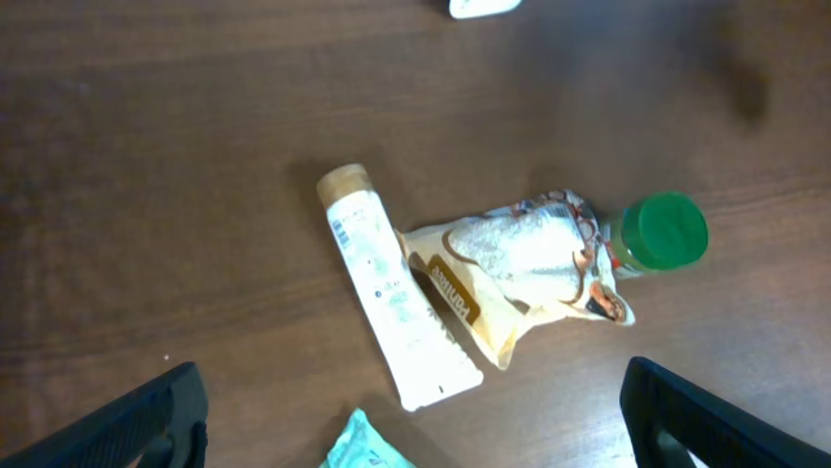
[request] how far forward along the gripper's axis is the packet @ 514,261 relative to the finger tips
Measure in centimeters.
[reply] approximately 26.5 centimeters
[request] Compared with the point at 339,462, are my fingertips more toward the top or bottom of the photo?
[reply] top
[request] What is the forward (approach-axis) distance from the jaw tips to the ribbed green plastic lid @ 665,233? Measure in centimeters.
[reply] approximately 24.7 centimeters
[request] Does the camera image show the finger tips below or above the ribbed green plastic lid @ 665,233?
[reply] below
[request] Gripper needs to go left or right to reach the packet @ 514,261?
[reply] right
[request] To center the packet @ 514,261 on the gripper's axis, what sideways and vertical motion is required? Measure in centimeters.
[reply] 9.0 centimeters right, 11.9 centimeters down
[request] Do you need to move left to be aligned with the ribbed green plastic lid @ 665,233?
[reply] no
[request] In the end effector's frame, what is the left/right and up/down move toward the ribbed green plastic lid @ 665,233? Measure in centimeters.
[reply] 20.9 centimeters right, 8.1 centimeters down
